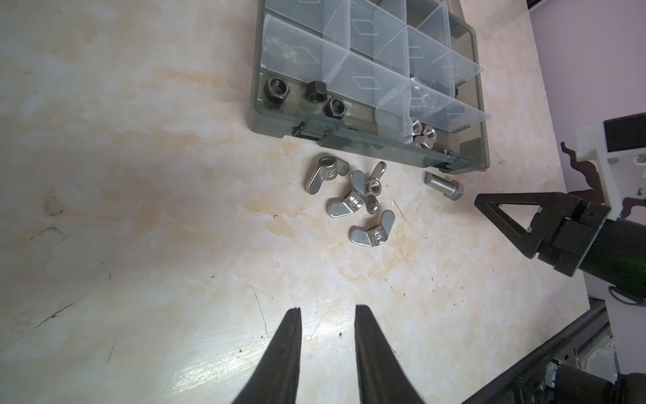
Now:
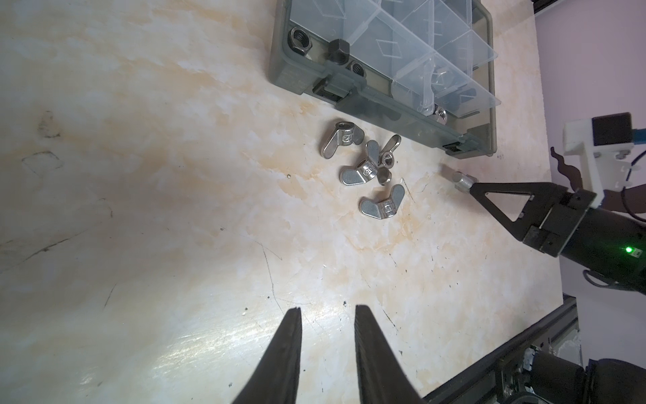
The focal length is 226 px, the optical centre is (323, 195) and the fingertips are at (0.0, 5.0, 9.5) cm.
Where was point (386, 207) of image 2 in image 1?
[376, 234]
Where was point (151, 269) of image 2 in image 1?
[148, 323]
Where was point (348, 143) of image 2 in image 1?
[332, 177]
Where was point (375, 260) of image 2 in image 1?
[370, 287]
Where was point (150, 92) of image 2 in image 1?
[140, 159]
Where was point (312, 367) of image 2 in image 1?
[310, 403]
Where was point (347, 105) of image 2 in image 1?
[329, 141]
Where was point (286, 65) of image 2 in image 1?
[260, 120]
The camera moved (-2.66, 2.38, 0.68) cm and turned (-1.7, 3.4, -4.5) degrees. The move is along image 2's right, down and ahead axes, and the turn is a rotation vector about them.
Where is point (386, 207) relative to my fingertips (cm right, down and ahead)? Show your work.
Same point in image 1: (376, 234)
Lens distortion: small
Corrected for the turn = (376, 234) rotated by (1.7, -3.4, 4.5) degrees = (359, 230)
Parallax in x = 359 − 386 = -27 px
Pixels from centre = 359 − 323 = 36 px
Depth = (focal length × move right − pixels from centre × move ahead) ÷ parallax = (226 × (-2.66) − 36 × 0.68) ÷ (-27) = (-601.16 − 24.48) ÷ (-27) = -625.64 ÷ (-27) = 23.2 cm
Right of the camera = (x − centre x) × depth ÷ focal length = (386 − 323) × 23.2 ÷ 226 = 6.5 cm
Down from the camera = (y − centre y) × depth ÷ focal length = (207 − 195) × 23.2 ÷ 226 = 1.2 cm
Offset = (right, down, depth) − fingertips = (6.5, 1.2, 23.2) − (0.0, 5.0, 9.5) = (6.5, -3.8, 13.7) cm
Would the fingertips close on that exact spot? no
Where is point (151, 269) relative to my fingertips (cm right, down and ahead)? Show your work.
Same point in image 1: (148, 323)
Lens distortion: small, but non-square pixels can throw off triangulation
Depth ≈ 14.3 cm
Right of the camera ≈ -11.0 cm
Down from the camera ≈ 4.4 cm
Offset = (right, down, depth) − fingertips = (-11.0, 4.4, 14.3) − (0.0, 5.0, 9.5) = (-11.0, -0.6, 4.8) cm
Would the fingertips close on that exact spot? no
